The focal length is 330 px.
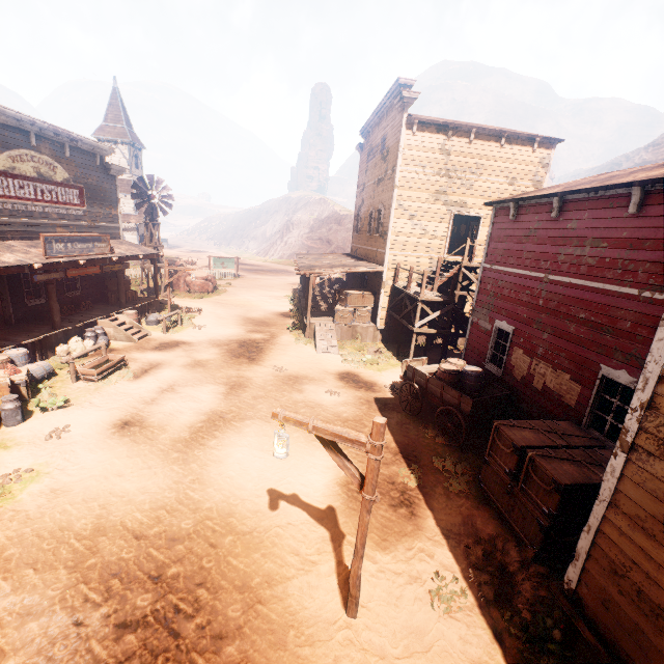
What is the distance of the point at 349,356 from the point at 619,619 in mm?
12517

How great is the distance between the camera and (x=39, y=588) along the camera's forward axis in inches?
201

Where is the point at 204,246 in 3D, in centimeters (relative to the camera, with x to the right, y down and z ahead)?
(-2895, -1950, 7562)

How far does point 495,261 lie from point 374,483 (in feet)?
31.8

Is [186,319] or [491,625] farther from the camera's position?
[186,319]

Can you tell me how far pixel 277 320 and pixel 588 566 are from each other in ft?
61.9

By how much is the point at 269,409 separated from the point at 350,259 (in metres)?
13.6

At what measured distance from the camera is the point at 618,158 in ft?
249

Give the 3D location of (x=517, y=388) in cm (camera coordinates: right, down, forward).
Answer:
(559, 171, 1002)

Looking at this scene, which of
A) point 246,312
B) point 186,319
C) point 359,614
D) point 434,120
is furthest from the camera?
point 246,312

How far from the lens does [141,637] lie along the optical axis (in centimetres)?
463

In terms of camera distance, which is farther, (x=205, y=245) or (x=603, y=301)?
(x=205, y=245)

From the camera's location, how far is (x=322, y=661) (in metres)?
4.55

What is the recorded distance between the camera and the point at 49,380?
37.1 feet

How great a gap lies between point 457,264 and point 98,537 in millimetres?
17350

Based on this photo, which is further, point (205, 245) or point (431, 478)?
point (205, 245)

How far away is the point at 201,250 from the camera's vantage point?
2655 inches

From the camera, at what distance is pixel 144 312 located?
63.3 feet

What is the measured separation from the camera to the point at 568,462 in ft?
21.1

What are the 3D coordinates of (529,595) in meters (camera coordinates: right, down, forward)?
(3.19, 4.24, 5.35)

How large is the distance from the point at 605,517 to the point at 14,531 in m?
9.43

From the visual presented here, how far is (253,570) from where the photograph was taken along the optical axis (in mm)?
5680

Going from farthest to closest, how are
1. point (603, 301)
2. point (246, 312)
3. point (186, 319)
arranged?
point (246, 312)
point (186, 319)
point (603, 301)
